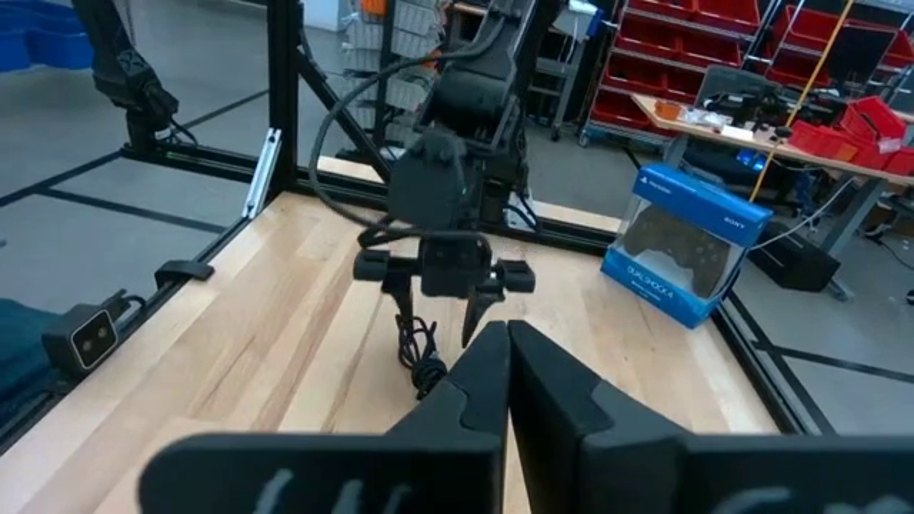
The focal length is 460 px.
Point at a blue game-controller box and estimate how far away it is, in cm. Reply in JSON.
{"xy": [693, 226], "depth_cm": 63.5}
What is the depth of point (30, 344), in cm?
59.5
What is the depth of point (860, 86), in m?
3.448
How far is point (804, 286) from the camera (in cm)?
264.3
